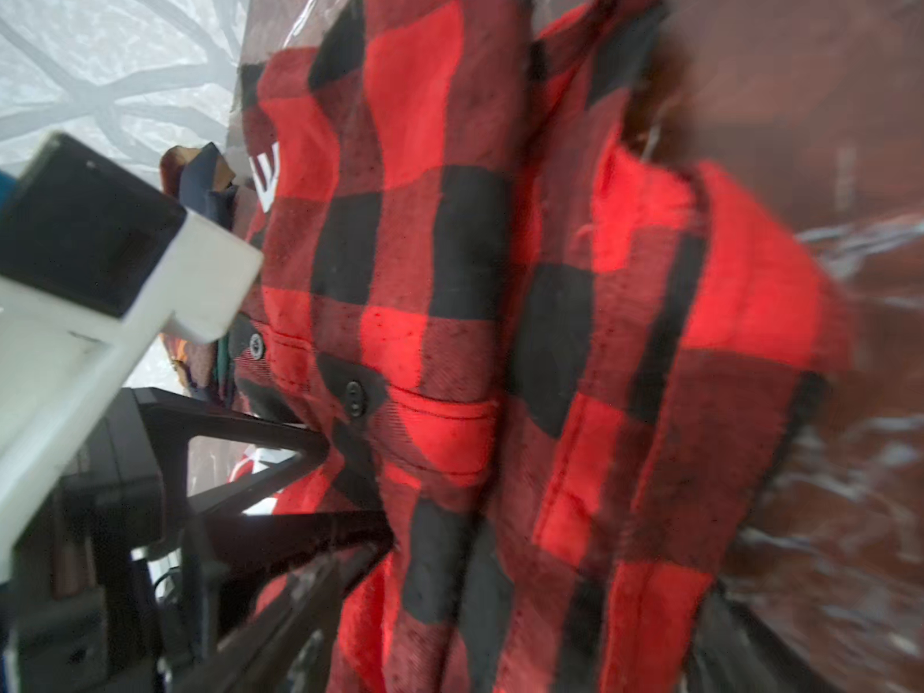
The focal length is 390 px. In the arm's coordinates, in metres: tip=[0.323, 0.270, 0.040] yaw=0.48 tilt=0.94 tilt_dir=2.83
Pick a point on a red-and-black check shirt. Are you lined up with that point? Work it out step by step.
Red-and-black check shirt: pixel (581, 328)
Going straight down, the gripper lands at: (524, 559)
Gap right in the picture ≈ 0.021 m
Gap up in the picture ≈ 0.054 m
Picture right, in the arm's axes = (cos(yaw), sin(yaw)) = (cos(0.48), sin(0.48)) = (0.887, 0.462)
Picture up, in the arm's axes = (-sin(yaw), cos(yaw)) = (-0.462, 0.887)
Move = gap right · picture right + gap up · picture up = 0.021 · (0.887, 0.462) + 0.054 · (-0.462, 0.887) = (-0.006, 0.058) m
New position = tip + move = (0.323, 0.270) + (-0.006, 0.058) = (0.317, 0.328) m
Distance to move = √((-0.006)² + 0.058²) = 0.058 m
Lined up (within 0.02 m)? 0.058 ≥ 0.02, so no
